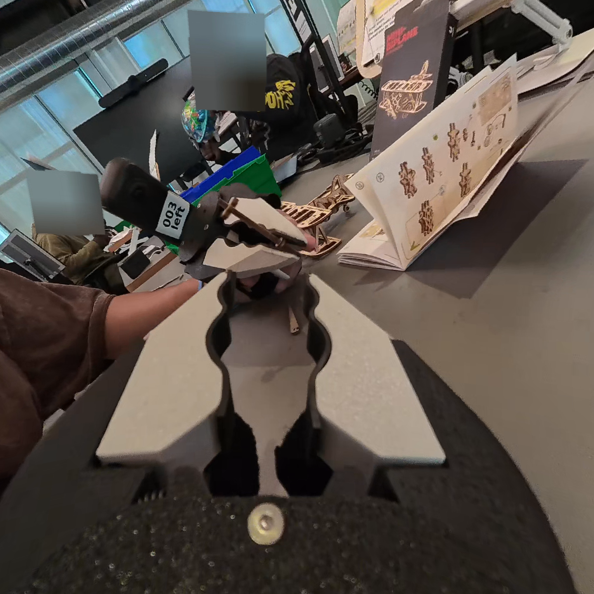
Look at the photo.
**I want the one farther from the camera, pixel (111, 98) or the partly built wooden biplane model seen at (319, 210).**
Pixel (111, 98)

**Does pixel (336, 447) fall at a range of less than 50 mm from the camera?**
No

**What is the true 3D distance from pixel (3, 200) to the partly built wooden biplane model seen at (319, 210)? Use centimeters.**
557.7 cm

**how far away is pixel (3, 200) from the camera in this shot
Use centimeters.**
401.5 cm

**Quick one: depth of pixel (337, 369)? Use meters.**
0.084 m

